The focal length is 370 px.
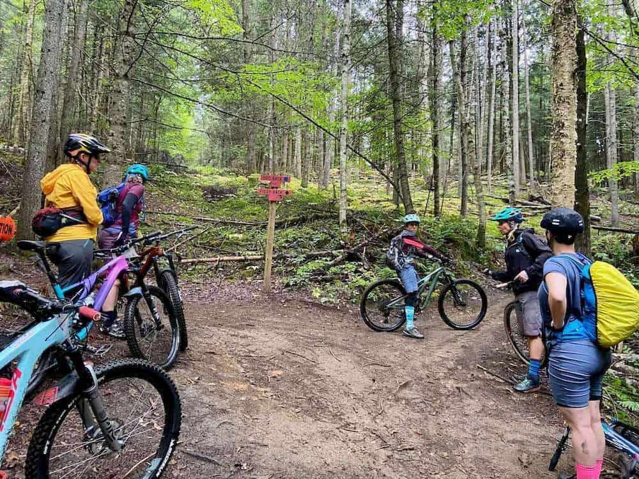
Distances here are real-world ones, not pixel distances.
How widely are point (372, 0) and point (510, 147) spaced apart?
32.7ft

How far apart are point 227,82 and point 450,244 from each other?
25.3 feet

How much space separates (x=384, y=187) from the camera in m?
27.1

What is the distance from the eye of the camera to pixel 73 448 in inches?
95.1

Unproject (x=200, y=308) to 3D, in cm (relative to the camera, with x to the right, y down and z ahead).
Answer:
(-234, 136, 733)

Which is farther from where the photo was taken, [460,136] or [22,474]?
[460,136]

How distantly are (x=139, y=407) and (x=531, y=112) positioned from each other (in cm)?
3444

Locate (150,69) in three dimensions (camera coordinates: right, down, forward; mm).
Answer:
(-7004, -7057, 15375)

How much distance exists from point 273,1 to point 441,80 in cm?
1147

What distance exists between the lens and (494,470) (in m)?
3.19

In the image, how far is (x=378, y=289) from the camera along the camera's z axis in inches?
263

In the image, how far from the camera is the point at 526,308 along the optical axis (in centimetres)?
484

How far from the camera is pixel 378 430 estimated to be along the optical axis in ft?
11.9

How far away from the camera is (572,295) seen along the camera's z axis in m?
2.56

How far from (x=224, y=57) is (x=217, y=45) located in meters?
2.36

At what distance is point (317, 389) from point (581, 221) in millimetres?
3108

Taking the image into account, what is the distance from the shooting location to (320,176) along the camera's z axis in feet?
72.8

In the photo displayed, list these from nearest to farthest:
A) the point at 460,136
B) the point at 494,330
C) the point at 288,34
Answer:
the point at 494,330 < the point at 460,136 < the point at 288,34

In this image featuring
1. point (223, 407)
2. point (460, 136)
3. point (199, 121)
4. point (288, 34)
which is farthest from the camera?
point (199, 121)

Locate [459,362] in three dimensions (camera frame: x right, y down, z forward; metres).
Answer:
(2.03, 1.79, 5.39)

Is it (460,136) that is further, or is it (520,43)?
(520,43)

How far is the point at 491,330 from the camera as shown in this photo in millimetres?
6781

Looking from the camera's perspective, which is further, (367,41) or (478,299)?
(367,41)
